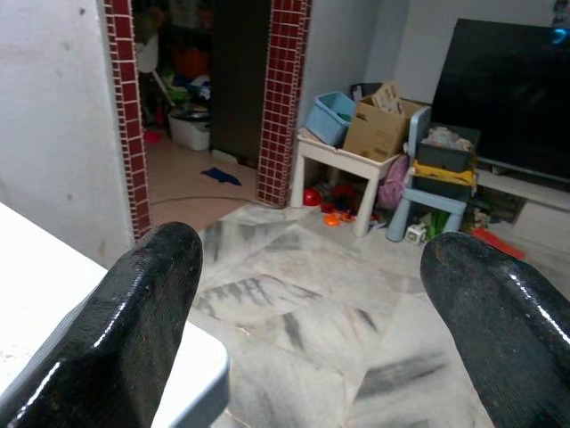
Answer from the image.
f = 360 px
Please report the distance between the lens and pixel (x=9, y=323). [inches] 10.8
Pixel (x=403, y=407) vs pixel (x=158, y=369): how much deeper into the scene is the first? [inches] 37.8
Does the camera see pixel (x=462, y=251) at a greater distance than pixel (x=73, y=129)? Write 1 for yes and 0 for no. 0
